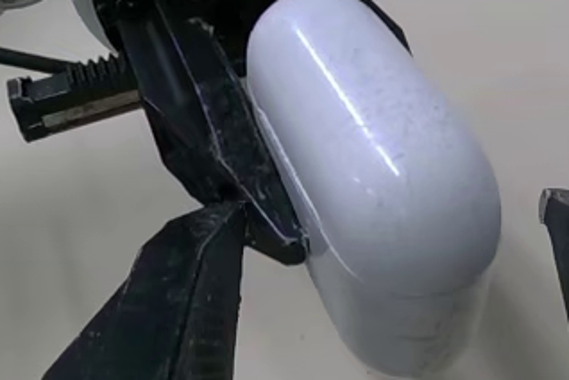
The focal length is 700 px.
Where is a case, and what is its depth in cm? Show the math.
Location: (374, 172)
Edge pixels: (294, 207), (476, 143)
Size in pixels = sqrt((476 - 294)^2 + (207 - 143)^2) = 193 px
True size ≈ 2.5 cm
Distance = focal length * true size / size in pixels = 700 * 2.5 / 193 = 9.1 cm
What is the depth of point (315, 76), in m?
0.10
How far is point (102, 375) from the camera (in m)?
0.06
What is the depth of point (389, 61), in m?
0.10
